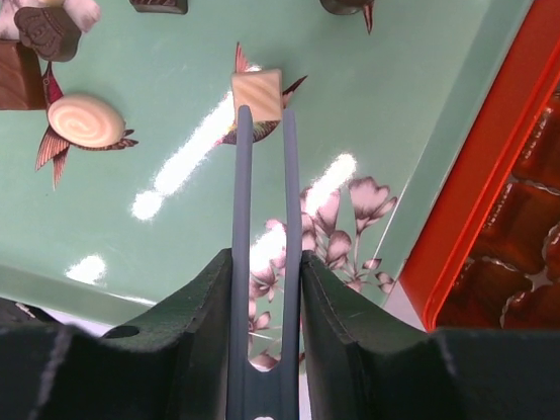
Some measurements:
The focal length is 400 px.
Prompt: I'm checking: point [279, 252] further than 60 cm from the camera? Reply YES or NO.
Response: NO

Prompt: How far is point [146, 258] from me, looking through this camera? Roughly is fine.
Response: 25 cm

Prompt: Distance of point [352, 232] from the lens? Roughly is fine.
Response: 24 cm

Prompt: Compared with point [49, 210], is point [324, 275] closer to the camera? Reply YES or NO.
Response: YES

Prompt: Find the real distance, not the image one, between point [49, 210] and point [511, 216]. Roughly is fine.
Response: 27 cm

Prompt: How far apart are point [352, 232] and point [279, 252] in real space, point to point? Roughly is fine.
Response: 5 cm

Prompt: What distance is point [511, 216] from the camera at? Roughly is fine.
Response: 22 cm

